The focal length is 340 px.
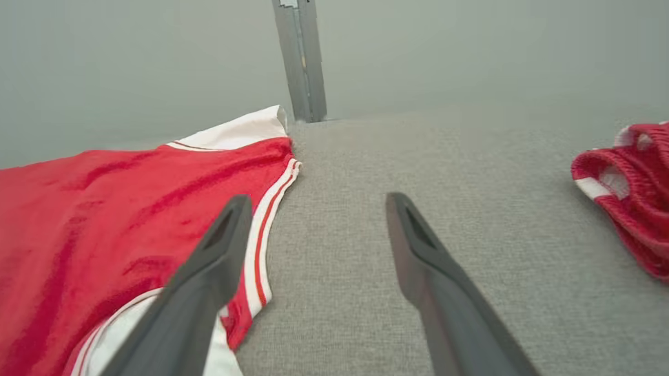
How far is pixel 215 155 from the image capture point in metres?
0.359

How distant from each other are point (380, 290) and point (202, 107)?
64.1cm

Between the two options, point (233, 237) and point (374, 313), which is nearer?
point (233, 237)

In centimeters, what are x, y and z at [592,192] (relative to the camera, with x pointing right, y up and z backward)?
(18.5, -0.3, -25.7)

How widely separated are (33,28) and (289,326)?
815mm

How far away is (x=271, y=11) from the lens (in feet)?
2.029

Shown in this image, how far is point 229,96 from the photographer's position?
2.328 feet

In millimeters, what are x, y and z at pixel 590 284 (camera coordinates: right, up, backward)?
(154, -58, -216)

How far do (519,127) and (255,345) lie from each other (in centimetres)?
33.5

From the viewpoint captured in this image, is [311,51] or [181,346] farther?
[311,51]

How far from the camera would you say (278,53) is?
66.3 cm

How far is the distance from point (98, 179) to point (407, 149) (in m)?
0.327

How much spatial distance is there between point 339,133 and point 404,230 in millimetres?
311

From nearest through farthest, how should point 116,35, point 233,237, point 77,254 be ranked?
point 233,237 < point 77,254 < point 116,35

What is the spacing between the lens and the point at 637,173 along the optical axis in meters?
0.246

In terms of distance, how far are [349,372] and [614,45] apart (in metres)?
0.824

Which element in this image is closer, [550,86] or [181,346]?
[181,346]

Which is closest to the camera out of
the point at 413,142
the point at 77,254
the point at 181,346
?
the point at 181,346

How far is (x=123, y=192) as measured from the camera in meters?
0.316

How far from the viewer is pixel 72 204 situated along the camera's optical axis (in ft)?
0.983

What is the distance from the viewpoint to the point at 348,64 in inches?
27.05

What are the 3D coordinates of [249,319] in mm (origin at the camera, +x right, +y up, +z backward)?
(-51, -78, -199)

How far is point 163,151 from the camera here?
0.366 m
